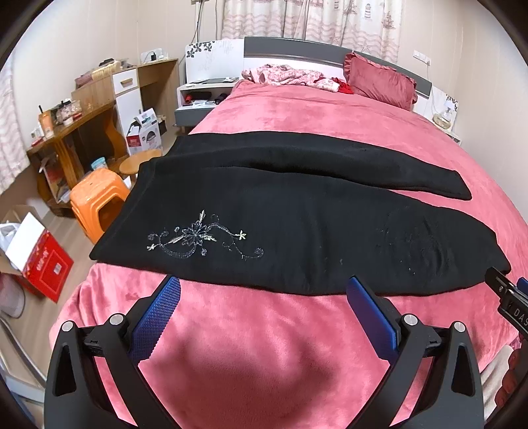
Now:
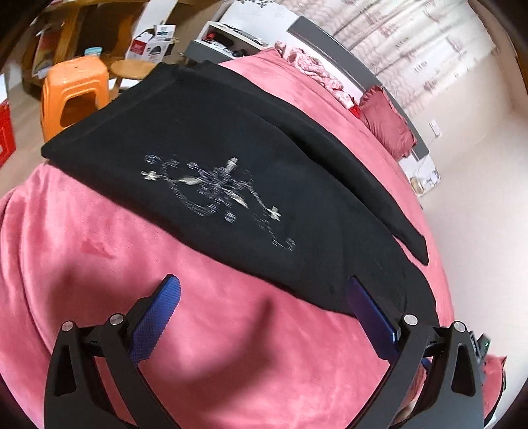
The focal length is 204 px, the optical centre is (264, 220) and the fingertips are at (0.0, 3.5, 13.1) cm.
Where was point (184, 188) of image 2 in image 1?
[172, 246]
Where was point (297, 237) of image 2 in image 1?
[266, 244]
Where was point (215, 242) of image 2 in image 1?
[196, 271]
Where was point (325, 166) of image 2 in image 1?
[295, 170]
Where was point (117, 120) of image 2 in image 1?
[128, 220]
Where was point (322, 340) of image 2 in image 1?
[311, 323]
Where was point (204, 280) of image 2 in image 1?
[195, 297]
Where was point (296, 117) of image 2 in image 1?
[255, 146]
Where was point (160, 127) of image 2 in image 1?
[153, 214]
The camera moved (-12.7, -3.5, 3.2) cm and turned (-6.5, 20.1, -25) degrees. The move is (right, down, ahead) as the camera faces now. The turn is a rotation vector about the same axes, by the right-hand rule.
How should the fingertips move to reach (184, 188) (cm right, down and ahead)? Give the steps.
Same point in image 1: (172, 246)
Lens distortion: too large to triangulate
Estimated depth: about 15.3 cm
Right of the camera: about -6.4 cm
Down from the camera: about -2.5 cm
Offset = (right, down, depth) - fingertips = (-6.4, -2.5, 15.3) - (0.0, 3.5, 13.1) = (-6.4, -6.0, 2.2) cm
Would closing now pinch that exact spot? no
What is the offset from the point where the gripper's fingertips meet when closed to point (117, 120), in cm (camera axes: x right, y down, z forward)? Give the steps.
Same point in image 1: (128, 220)
Lens distortion: too large to triangulate
Estimated depth: about 13.9 cm
Right of the camera: about -14.1 cm
Down from the camera: about -9.6 cm
Offset = (right, down, depth) - fingertips = (-14.1, -9.6, 13.9) - (0.0, 3.5, 13.1) = (-14.1, -13.1, 0.8) cm
Would closing now pinch that exact spot? no
